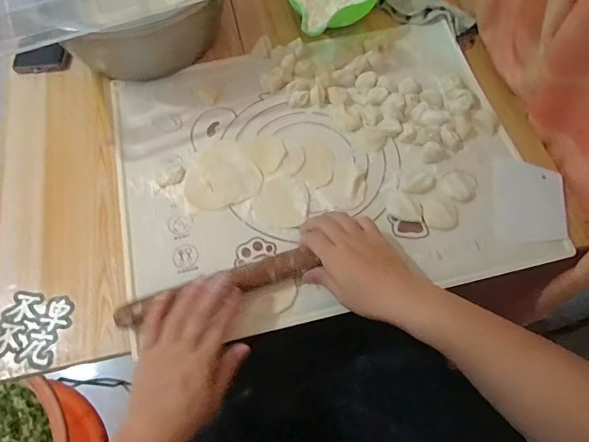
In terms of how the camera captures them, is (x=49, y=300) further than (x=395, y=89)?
No

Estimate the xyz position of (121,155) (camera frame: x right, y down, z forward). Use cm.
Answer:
(-22.7, -8.6, 55.0)

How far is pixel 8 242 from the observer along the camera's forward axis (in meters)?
0.493

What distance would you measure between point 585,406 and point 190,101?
54.5 cm

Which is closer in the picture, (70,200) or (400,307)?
(400,307)

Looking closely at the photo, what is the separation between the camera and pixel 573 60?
1.465ft

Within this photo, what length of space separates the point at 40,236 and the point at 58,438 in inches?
9.83

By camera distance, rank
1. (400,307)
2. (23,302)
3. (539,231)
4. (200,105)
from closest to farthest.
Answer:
(400,307), (23,302), (539,231), (200,105)

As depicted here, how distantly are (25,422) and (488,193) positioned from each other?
0.686 m

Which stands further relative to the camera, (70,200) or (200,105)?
(200,105)

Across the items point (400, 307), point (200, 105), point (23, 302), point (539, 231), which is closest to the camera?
point (400, 307)

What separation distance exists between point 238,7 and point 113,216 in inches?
15.73

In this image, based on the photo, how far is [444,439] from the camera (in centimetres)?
44.7

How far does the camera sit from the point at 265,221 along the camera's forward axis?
50.6 cm

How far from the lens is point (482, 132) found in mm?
574

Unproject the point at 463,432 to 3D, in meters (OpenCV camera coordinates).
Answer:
(0.174, 0.218, 0.439)

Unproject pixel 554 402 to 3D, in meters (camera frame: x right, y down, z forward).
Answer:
(0.202, 0.141, 0.333)

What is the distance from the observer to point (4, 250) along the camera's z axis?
490mm

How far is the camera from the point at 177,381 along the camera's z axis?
37.3 cm

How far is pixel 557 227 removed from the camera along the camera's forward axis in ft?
1.660

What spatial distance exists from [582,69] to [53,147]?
633mm

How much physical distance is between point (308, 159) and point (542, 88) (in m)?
0.287

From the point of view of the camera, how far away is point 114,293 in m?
0.463
